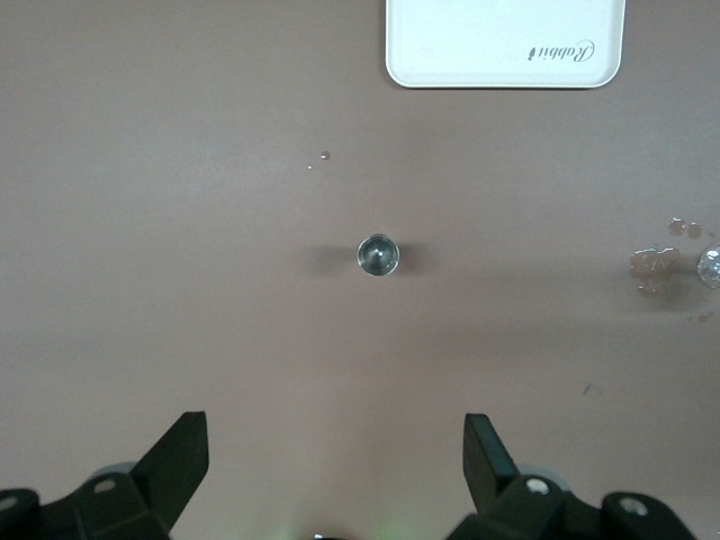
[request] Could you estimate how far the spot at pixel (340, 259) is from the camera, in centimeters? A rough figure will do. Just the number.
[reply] 62
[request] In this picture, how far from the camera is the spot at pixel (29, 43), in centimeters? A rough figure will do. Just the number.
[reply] 58
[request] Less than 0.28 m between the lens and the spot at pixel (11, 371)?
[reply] No.
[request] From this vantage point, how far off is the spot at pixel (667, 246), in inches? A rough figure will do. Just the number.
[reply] 24
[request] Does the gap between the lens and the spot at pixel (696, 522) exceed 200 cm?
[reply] No.
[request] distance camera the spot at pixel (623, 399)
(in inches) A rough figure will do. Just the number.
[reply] 25
